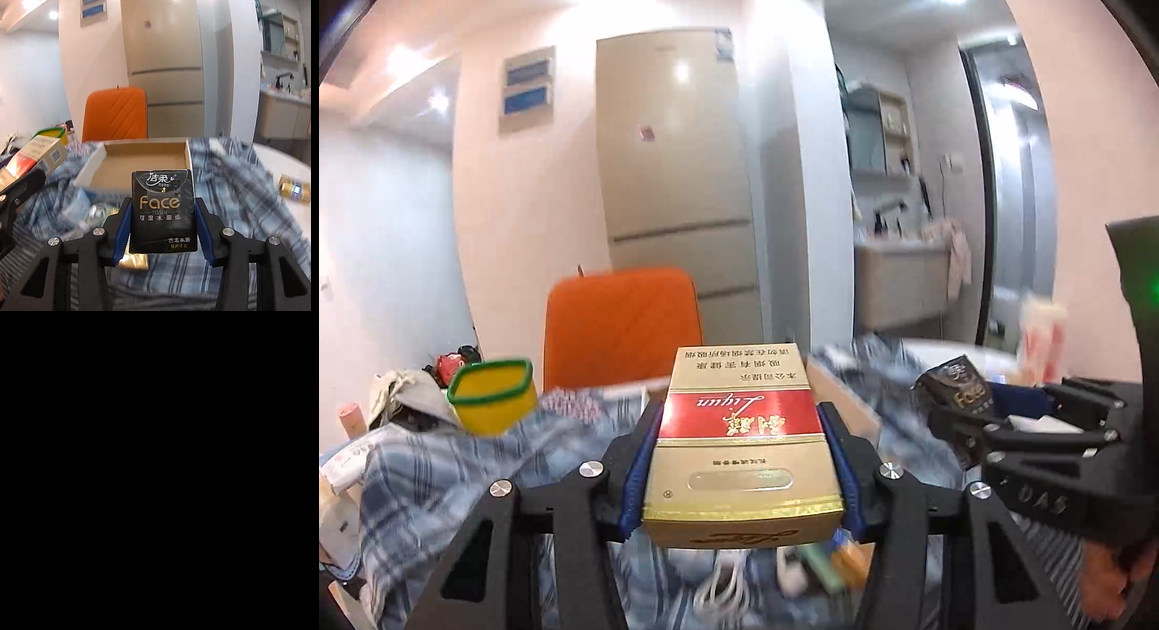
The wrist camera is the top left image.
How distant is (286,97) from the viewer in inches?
36.69

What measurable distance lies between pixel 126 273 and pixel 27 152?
0.19 metres

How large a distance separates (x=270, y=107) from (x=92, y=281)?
57.28 inches

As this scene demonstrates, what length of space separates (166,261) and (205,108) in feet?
5.22

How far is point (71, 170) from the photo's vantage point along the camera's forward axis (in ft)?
1.24

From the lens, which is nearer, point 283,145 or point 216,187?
point 216,187

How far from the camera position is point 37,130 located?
2.32 meters

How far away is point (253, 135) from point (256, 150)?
0.95 meters

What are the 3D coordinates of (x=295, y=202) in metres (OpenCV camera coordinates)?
(0.292, 0.097, 0.225)

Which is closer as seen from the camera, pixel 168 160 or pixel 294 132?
pixel 168 160

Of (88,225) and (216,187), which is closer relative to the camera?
(88,225)

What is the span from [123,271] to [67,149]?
1.366 ft

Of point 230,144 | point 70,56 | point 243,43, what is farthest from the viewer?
point 70,56

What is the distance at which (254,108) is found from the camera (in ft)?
3.46

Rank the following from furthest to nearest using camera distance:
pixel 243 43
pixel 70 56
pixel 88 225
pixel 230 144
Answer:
pixel 70 56 → pixel 243 43 → pixel 230 144 → pixel 88 225

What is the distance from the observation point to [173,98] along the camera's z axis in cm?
104.3

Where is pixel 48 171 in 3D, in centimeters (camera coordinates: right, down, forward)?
(-10.2, 1.4, 12.5)

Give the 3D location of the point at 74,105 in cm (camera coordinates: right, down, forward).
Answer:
(-95.9, -58.5, 162.3)

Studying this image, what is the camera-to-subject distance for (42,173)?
111 millimetres

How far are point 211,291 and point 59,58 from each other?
3768 mm

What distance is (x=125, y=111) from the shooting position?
0.57 meters

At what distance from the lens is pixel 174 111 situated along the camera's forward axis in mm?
1087

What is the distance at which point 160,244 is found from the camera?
9.3 centimetres
